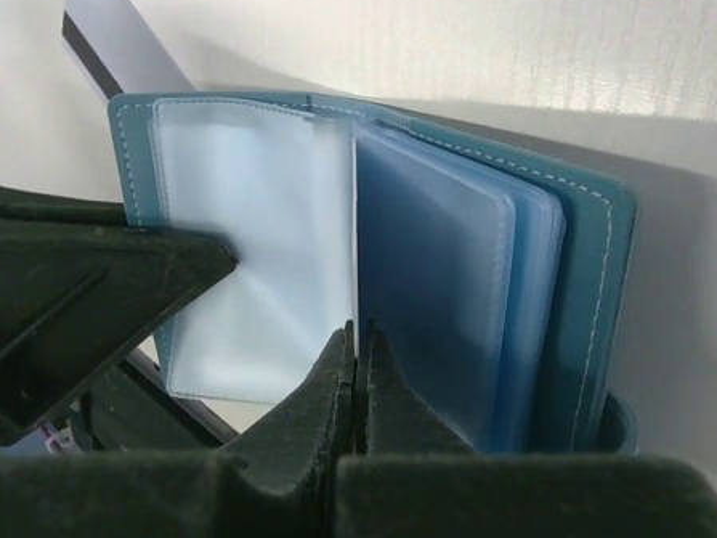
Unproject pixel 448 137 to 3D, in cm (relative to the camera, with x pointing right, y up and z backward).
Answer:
(1.9, 2.8, -13.2)

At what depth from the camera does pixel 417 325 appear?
14.4cm

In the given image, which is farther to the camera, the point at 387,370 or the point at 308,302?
the point at 308,302

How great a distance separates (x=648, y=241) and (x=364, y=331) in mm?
70

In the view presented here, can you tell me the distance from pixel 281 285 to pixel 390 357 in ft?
0.228

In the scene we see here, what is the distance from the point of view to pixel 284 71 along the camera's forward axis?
17.6cm

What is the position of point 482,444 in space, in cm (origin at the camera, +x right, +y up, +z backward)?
(2.7, -3.9, -13.8)

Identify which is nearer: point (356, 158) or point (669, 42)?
point (669, 42)

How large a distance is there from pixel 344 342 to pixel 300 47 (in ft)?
0.271

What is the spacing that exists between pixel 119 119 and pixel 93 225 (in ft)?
0.109

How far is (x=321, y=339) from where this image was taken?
188mm

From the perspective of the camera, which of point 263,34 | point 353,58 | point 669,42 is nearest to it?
point 669,42

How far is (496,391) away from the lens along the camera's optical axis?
13.3 cm

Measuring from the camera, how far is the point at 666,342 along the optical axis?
0.404 feet

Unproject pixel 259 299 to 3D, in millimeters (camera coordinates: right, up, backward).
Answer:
(-30, -9, -195)

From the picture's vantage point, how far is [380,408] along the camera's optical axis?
9.7cm

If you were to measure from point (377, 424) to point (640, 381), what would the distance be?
0.069 metres

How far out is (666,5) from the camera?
4.04 inches

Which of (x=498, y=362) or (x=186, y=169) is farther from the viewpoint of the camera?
(x=186, y=169)

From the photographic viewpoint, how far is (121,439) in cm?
40.1

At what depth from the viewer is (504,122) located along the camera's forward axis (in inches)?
5.21

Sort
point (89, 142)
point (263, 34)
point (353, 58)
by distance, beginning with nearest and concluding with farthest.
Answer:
point (353, 58) → point (263, 34) → point (89, 142)

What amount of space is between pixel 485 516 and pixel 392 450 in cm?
5.0
